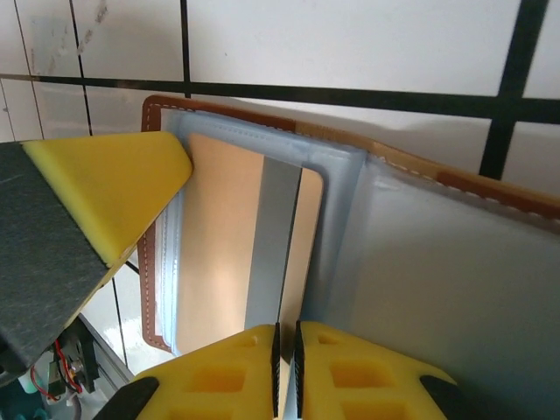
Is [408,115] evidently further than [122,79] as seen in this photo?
No

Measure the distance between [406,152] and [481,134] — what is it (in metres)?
0.014

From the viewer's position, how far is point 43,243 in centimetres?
8.4

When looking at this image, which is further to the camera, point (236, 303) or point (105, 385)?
point (105, 385)

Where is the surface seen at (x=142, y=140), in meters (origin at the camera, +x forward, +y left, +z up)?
(0.099, 0.040, 0.021)

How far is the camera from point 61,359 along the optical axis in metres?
0.361

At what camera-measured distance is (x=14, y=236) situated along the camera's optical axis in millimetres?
82

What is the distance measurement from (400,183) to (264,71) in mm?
51

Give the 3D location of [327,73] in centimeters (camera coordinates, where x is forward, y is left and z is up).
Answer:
(8.3, -1.2, 3.4)

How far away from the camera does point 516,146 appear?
0.200 feet

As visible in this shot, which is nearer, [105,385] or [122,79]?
[122,79]

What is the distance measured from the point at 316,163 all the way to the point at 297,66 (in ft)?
0.089

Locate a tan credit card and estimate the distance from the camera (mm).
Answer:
[219,245], 115 mm

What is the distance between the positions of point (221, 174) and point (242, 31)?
0.042 m

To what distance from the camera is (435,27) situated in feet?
0.214

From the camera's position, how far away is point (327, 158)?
0.080 m

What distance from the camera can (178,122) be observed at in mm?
117

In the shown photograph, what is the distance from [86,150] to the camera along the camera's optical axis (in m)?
0.087
